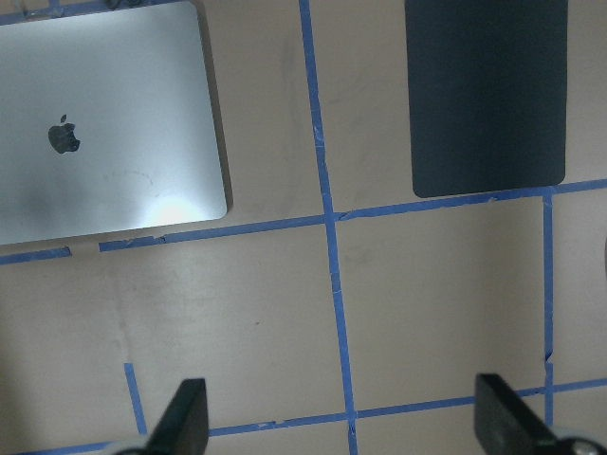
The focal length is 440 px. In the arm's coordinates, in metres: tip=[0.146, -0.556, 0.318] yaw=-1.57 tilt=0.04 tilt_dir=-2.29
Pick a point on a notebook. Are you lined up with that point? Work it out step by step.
Notebook: at (104, 133)
Spot straight below the gripper: (310, 244)
Error right in the picture ≈ -0.207 m
Error up in the picture ≈ 0.122 m
Picture right, in the arm's axes = (cos(yaw), sin(yaw)) = (cos(-1.57), sin(-1.57)) = (0.001, -1.000)
Picture up, in the arm's axes = (-sin(yaw), cos(yaw)) = (1.000, 0.001)
Move = error right * picture right + error up * picture up = -0.207 * (0.001, -1.000) + 0.122 * (1.000, 0.001) = (0.122, 0.207) m
New position = tip + move = (0.146, -0.556) + (0.122, 0.207) = (0.268, -0.349) m
Length of the move = sqrt(0.122^2 + 0.207^2) = 0.240 m
Lined up (within 0.02 m)? 0.240 >= 0.02, so no
